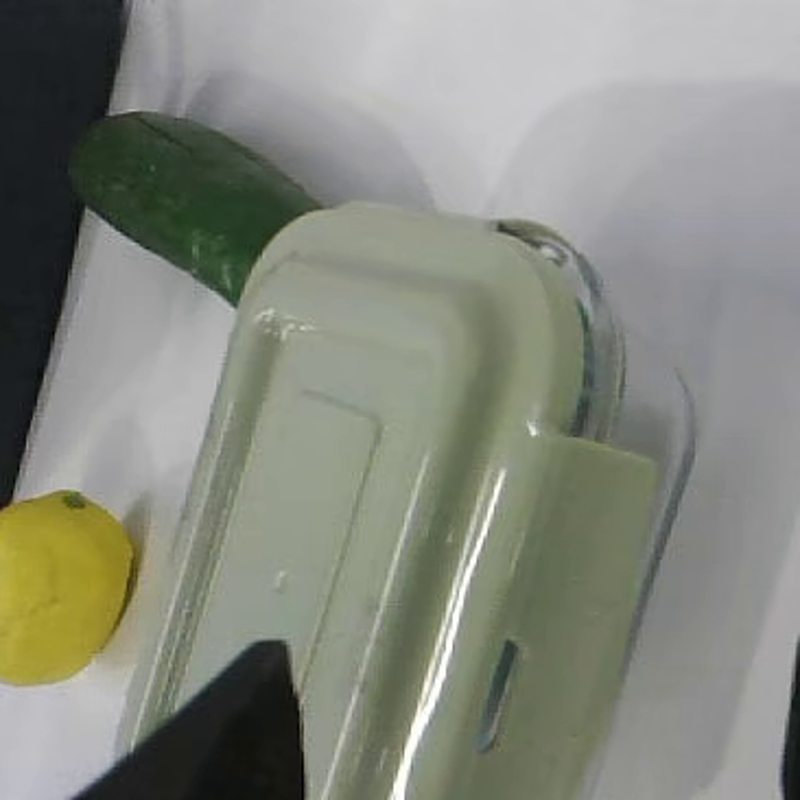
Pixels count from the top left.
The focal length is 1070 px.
Does the lunch box at x=422, y=615 lie left or right of the jaws? -> Left
If the gripper moves 12 cm in the direction it points, is it still short of the lunch box at x=422, y=615, or not? -> No
